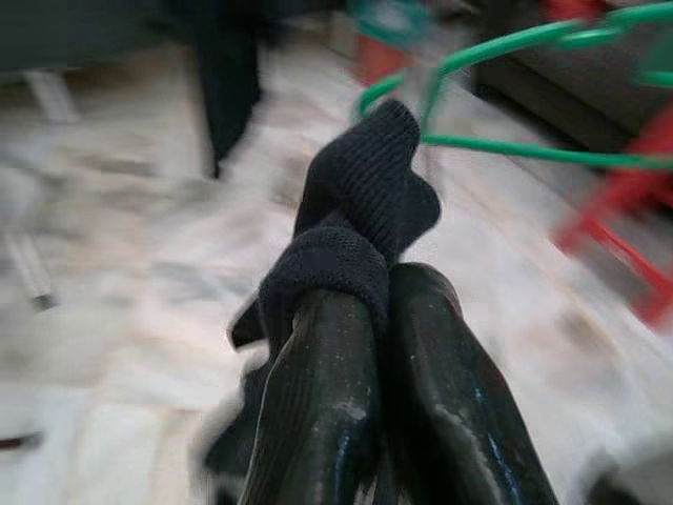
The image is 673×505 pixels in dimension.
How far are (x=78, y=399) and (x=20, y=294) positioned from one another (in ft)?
1.047

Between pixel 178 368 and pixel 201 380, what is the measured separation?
59 mm

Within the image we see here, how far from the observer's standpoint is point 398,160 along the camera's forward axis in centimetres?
9.1

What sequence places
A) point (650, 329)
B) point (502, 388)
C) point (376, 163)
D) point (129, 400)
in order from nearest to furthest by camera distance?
1. point (502, 388)
2. point (376, 163)
3. point (129, 400)
4. point (650, 329)

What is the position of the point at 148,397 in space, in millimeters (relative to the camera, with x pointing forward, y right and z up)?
(875, -396, -297)

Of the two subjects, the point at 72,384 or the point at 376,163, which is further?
the point at 72,384

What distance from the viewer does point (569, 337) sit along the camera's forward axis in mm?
1008

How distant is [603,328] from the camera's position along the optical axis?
3.382 feet

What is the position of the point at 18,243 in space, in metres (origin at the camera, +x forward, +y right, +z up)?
(1.079, -0.823, 0.024)

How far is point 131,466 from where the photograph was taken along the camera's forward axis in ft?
2.669

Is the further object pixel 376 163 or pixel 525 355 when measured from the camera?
pixel 525 355

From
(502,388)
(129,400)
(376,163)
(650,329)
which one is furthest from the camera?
(650,329)

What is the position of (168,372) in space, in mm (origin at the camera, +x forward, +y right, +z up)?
(902, -365, -255)

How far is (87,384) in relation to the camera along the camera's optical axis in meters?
0.882

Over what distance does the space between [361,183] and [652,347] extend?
47.33 inches

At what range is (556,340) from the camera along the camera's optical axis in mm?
998

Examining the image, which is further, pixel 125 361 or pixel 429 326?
pixel 125 361

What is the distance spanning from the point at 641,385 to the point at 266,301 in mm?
1139

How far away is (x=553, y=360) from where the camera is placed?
0.967 m

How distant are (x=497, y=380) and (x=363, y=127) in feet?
0.188

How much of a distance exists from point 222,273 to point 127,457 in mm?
435

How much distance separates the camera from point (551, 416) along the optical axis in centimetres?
88.8

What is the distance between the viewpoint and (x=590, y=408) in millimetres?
905
